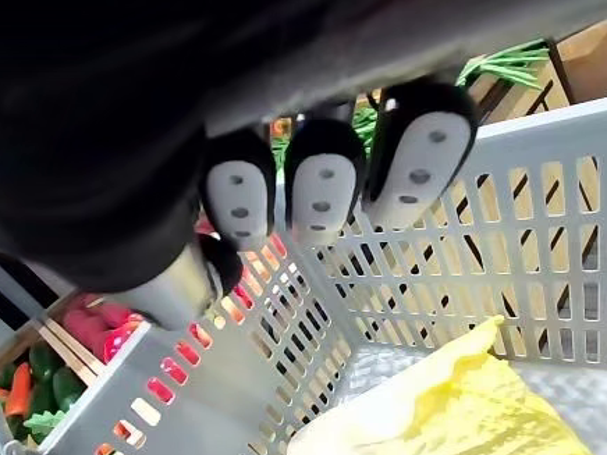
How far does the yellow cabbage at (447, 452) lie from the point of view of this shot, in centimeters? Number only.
23.6
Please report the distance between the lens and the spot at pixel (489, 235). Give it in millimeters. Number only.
267
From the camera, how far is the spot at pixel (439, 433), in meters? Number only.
0.244
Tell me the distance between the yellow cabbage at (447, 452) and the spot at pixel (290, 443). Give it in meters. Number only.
0.111
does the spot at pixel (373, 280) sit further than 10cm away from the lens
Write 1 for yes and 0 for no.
1
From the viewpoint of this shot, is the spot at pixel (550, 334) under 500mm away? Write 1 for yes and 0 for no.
1
